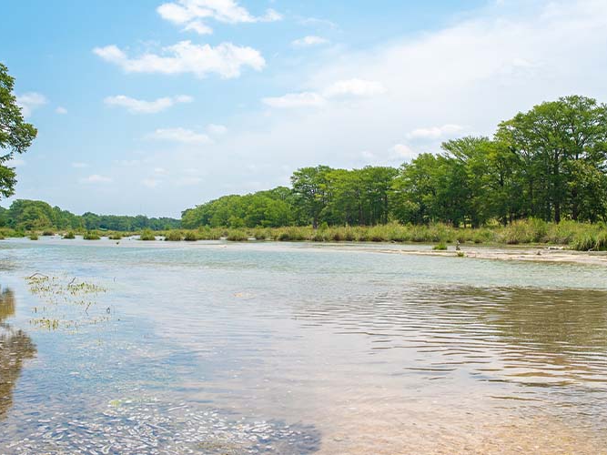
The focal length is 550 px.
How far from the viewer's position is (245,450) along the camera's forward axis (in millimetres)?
4053

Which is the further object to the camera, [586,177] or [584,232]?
[586,177]

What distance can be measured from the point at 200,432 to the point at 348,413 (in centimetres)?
135

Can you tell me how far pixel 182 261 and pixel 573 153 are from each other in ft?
180

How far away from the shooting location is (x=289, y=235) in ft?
227

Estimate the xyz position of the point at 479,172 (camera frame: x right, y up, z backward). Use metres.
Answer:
(24.05, 7.57, -76.64)

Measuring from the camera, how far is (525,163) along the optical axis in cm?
6809

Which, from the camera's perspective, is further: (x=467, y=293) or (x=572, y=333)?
(x=467, y=293)

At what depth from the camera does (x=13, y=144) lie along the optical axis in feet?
142

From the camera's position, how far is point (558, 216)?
6580cm

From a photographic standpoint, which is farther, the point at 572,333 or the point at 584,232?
the point at 584,232

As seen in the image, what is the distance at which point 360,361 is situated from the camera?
694 centimetres

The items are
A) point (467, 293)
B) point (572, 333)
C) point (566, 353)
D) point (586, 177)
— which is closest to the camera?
point (566, 353)

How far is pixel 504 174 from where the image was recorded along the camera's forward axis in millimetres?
72169

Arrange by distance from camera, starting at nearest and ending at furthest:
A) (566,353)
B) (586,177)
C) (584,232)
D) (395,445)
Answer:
(395,445), (566,353), (584,232), (586,177)

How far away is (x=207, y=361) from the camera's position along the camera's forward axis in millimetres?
6769

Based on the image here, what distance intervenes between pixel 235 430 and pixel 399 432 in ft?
4.38

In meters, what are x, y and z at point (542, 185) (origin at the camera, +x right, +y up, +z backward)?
(28.11, 4.99, -66.09)

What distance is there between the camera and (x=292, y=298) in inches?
524

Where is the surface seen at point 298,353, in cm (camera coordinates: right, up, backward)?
(-7, -169, -734)

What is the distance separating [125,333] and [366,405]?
15.7ft

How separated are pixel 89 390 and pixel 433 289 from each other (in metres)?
11.2

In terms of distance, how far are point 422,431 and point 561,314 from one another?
7.49 m
